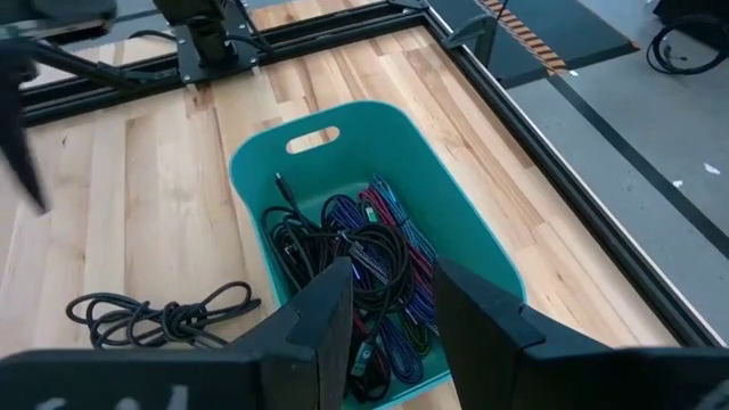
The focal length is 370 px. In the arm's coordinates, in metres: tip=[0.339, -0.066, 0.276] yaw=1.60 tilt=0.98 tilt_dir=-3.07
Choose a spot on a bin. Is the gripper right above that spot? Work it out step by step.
Bin: pixel (478, 244)
Where the gripper would land: (392, 406)
Error right in the picture ≈ 0.079 m
Error up in the picture ≈ 0.112 m
Picture right, in the arm's axes = (cos(yaw), sin(yaw)) = (cos(1.60), sin(1.60)) = (-0.029, 1.000)
Picture up, in the arm's axes = (-sin(yaw), cos(yaw)) = (-1.000, -0.029)
Move = error right × picture right + error up × picture up = 0.079 × (-0.029, 1.000) + 0.112 × (-1.000, -0.029) = (-0.114, 0.076) m
Target = tip + move = (0.339, -0.066) + (-0.114, 0.076) = (0.225, 0.010) m
Distance to move = √((-0.114)² + 0.076²) = 0.137 m
Lined up (within 0.02 m)? 0.137 ≥ 0.02, so no
